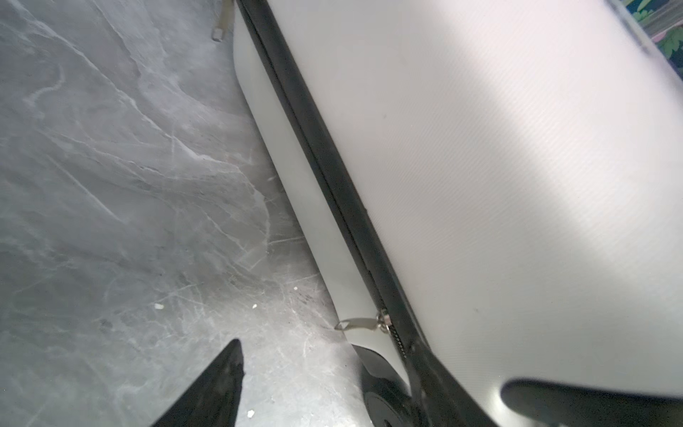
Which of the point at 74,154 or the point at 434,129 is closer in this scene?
the point at 434,129

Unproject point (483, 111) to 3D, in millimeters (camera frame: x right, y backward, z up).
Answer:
(44, -67, 28)

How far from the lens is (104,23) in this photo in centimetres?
22.2

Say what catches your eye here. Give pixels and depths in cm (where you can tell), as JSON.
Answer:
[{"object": "grey marble table", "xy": [111, 185], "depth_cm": 18.8}, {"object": "black zipper band", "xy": [333, 193]}, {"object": "luggage", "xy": [498, 166], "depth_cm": 6.8}]

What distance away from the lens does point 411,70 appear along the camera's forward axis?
0.08 meters

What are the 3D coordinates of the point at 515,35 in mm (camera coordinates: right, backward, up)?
(52, -66, 47)

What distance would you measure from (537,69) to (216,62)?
0.30 metres

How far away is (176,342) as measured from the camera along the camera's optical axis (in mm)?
178

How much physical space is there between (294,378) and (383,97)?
215 millimetres

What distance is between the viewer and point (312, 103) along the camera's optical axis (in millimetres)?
120

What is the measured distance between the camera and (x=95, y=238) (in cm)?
17.4

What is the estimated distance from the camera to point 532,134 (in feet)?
0.21

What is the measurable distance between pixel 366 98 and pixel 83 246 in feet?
0.70

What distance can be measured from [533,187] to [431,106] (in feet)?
0.12

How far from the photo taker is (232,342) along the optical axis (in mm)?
119

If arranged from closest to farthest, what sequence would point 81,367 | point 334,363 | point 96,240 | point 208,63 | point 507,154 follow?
point 507,154 → point 81,367 → point 96,240 → point 334,363 → point 208,63

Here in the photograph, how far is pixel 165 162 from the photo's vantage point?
8.30 inches

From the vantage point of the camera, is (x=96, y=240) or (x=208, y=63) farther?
(x=208, y=63)
